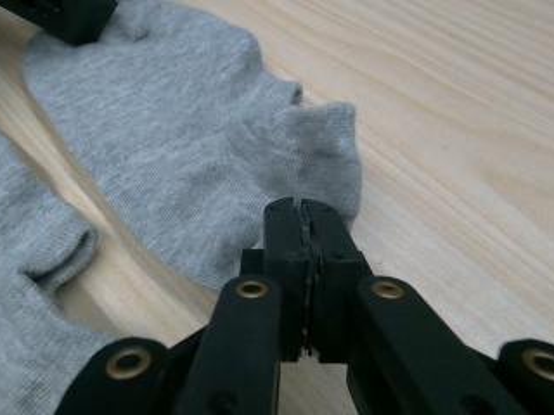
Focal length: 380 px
Question: What depth does the camera see pixel (130, 168) at, in cm? Use a full sentence.
Answer: From where the picture was taken, pixel (130, 168) is about 10.9 centimetres away.

Question: What's the depth to pixel (97, 137), in cm? Use a full sentence.
Answer: The distance from the camera to pixel (97, 137) is 12.0 centimetres.

Question: What's the as-the-crow-flies distance from pixel (160, 140) to pixel (130, 168), in cm? Use a full sentence.
Answer: The distance from pixel (160, 140) to pixel (130, 168) is 1.4 centimetres.

Question: Find the distance between pixel (160, 76) and the camera. Report lengths in cm. Use a full sentence.
Answer: Pixel (160, 76) sits 14.0 centimetres from the camera.

